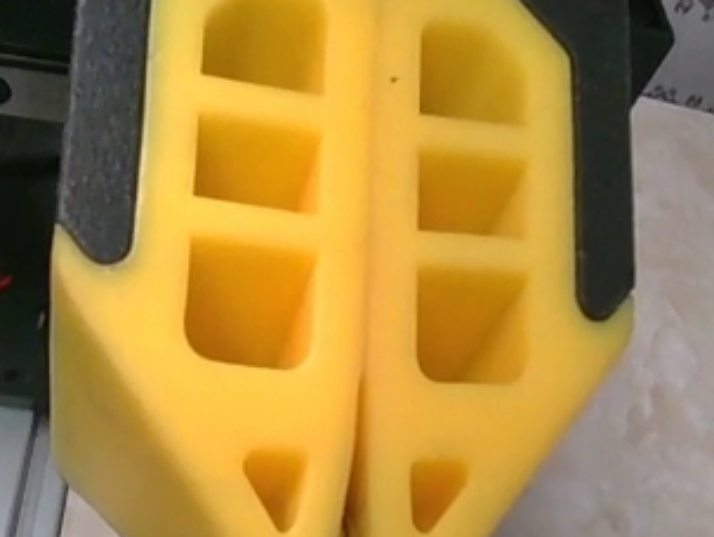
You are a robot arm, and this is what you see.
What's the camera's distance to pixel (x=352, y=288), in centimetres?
Pixel (x=352, y=288) appears at a camera distance of 7.8 cm.
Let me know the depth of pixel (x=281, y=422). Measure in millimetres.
Pixel (x=281, y=422) has a depth from the camera of 71 mm.
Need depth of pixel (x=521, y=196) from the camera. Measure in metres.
From where the picture was taken, pixel (x=521, y=196) is about 0.087 m away.
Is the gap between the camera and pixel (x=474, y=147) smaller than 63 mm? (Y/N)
N.
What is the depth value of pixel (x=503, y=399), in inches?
The distance between the lens and pixel (x=503, y=399) is 3.1 in.
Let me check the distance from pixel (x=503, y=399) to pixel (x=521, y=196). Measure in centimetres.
Measured in 3D, the distance from pixel (x=503, y=399) to pixel (x=521, y=196) is 1.9 cm.
